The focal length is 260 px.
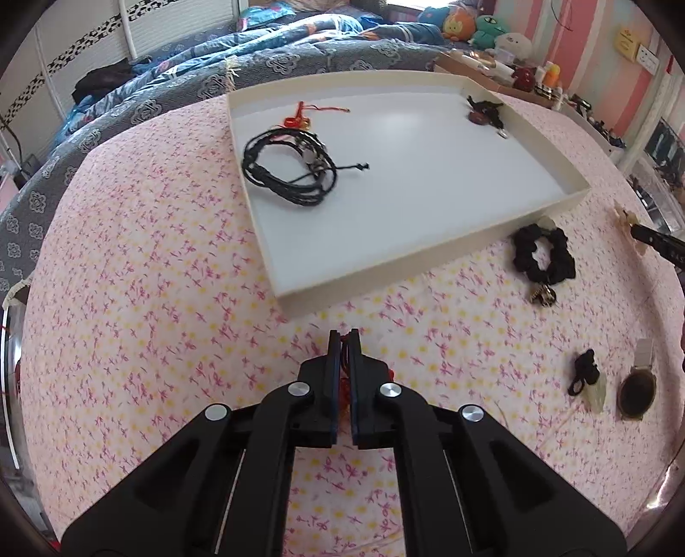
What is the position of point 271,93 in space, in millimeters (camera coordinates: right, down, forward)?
(-76, -191, 228)

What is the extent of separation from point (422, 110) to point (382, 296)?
0.791 feet

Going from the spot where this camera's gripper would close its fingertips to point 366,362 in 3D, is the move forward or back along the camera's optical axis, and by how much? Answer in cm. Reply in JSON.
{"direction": "back", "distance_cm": 3.5}

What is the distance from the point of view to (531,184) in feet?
0.69

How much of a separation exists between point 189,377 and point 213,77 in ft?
2.04

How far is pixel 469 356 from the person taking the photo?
132mm

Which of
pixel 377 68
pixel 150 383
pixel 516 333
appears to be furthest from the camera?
pixel 377 68

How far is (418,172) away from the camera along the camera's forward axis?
0.20 metres

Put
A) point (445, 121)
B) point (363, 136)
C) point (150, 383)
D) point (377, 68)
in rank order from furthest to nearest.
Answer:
point (377, 68)
point (445, 121)
point (363, 136)
point (150, 383)

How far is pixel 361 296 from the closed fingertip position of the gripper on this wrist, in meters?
0.03

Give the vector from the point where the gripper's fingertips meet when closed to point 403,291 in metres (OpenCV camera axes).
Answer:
(0.035, -0.025, 0.019)

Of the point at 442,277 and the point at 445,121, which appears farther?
the point at 445,121

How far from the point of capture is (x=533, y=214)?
0.15 metres

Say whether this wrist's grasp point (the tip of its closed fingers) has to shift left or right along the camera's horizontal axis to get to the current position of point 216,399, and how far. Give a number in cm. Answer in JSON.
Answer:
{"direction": "left", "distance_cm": 6.5}

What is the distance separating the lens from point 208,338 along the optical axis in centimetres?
13.1

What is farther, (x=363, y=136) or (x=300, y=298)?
(x=363, y=136)

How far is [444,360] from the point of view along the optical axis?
0.431 ft

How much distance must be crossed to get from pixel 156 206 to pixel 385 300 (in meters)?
0.20

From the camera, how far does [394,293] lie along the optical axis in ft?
0.49

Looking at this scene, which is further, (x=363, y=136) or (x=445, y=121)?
(x=445, y=121)

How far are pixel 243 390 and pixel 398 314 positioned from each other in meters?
0.09

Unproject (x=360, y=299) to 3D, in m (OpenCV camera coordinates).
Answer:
(0.010, 0.014, 0.146)

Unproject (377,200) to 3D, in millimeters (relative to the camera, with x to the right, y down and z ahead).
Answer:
(25, -51, 181)

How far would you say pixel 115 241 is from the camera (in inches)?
6.24

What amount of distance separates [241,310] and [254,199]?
0.08 m

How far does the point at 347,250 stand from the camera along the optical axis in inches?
6.32

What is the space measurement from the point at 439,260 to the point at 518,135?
0.847ft
